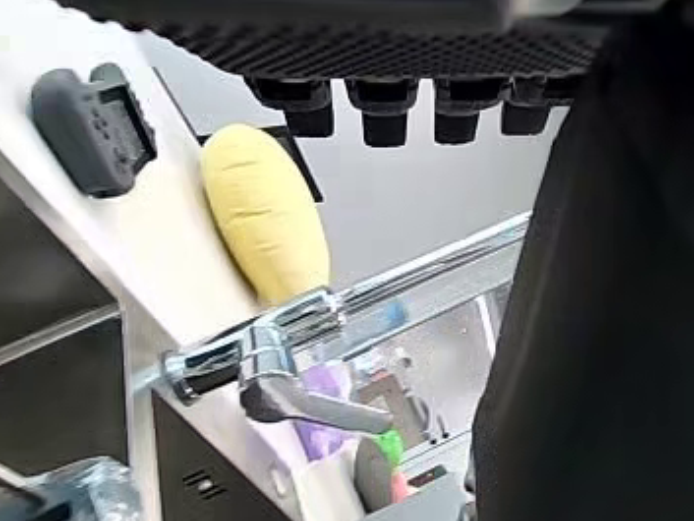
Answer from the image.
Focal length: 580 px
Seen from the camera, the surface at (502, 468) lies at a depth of 6.8 centimeters.
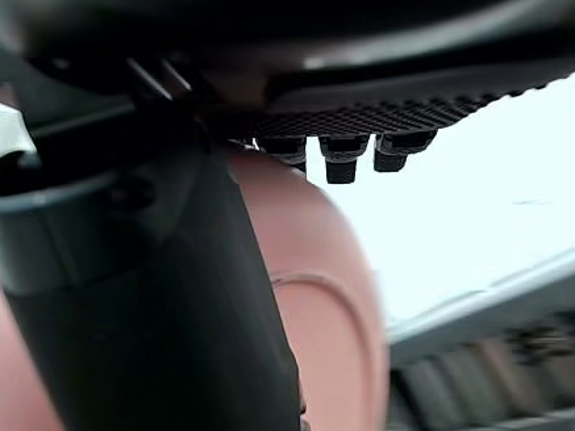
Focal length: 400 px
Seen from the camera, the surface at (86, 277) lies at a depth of 4.8 centimeters.
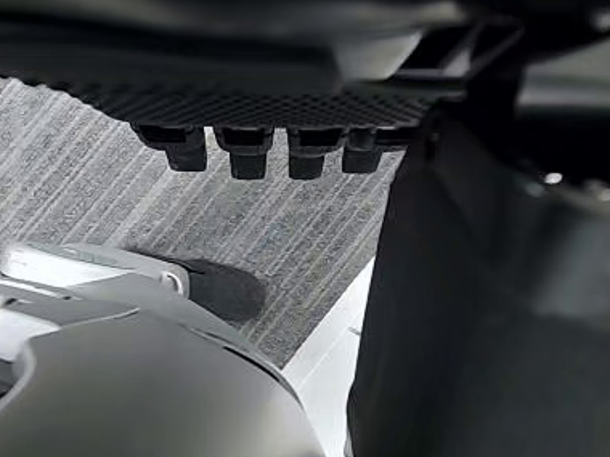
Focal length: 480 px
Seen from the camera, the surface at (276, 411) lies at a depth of 8.2 centimeters.
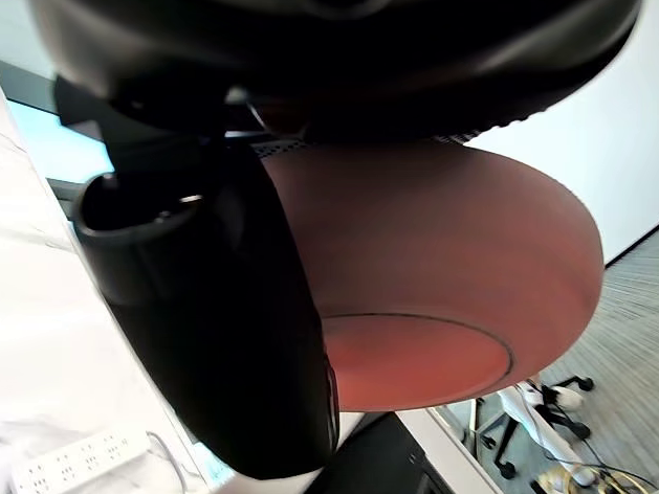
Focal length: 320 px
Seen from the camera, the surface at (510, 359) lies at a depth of 10.6 centimeters.
